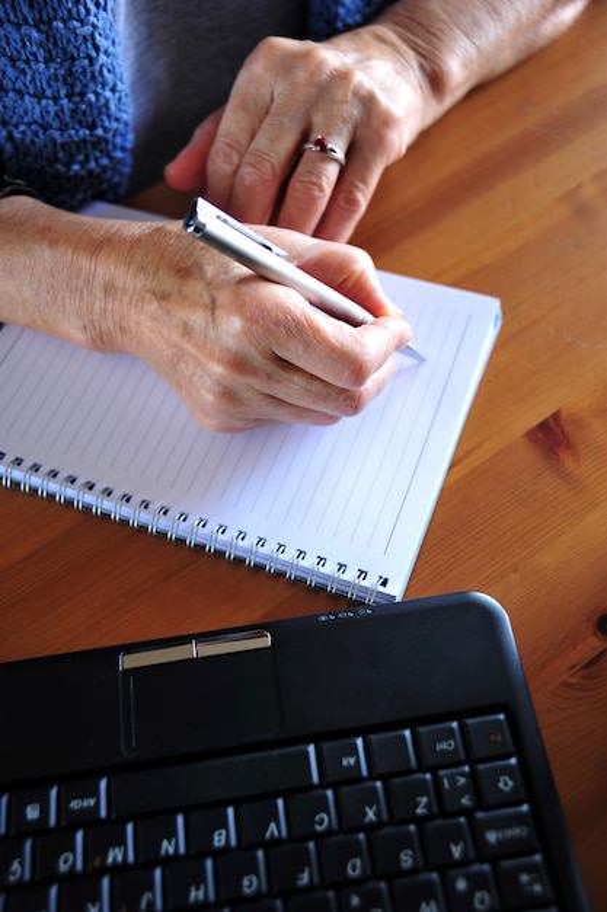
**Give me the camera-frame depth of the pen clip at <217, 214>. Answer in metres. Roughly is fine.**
0.58 m

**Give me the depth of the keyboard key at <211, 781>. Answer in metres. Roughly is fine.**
0.54 m

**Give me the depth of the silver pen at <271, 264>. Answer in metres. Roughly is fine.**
0.61 m

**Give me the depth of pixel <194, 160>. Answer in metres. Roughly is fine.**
0.76 m

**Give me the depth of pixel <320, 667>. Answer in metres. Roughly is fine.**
0.57 m

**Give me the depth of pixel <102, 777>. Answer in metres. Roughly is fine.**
0.54 m

